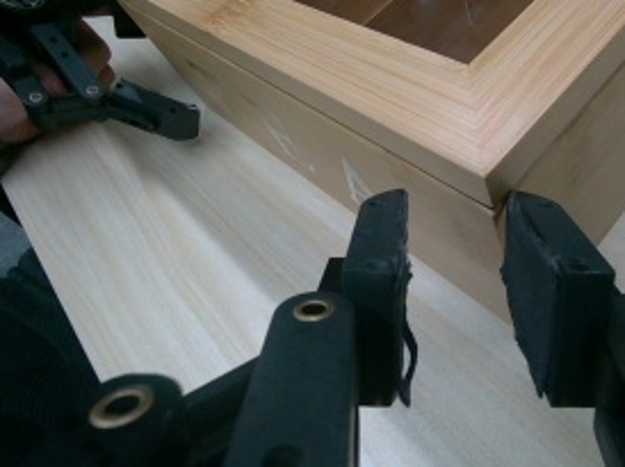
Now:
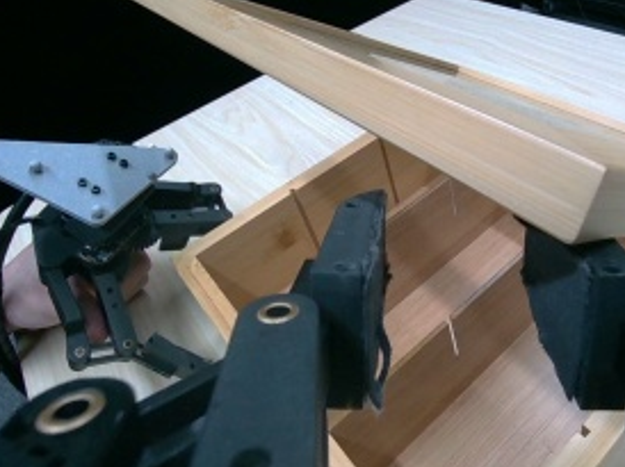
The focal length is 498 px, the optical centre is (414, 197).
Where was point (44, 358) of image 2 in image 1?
[23, 172]
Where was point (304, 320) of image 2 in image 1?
on the gripper
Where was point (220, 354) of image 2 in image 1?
[205, 126]
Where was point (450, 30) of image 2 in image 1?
out of view
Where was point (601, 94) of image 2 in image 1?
out of view
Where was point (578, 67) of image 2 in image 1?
out of view
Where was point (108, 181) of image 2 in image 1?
out of view
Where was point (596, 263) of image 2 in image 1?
on the gripper
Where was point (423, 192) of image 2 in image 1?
out of view
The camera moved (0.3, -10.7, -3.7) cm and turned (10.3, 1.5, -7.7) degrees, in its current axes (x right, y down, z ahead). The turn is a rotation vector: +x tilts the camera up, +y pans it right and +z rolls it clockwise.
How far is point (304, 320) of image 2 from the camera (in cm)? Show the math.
Match in image 1: it moves with the camera, so can't triangulate
Estimated depth ≈ 6.6 cm
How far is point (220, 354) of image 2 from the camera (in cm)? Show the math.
Match in image 1: (205, 126)
Lens distortion: small
Without the rotation = (205, 126) rotated by (-10.3, -1.5, 7.7) degrees = (198, 187)
Parallax in y = 187 - 354 = -167 px
Pixels from centre = 187 - 197 = -10 px
Depth = (focal length × move down - pixels from centre × move ahead) / parallax = (498 × (-10.7) - (-10) × (-3.7)) / (-167) = (-5328.6 - 37) / (-167) = -5365.6 / (-167) = 32.1 cm
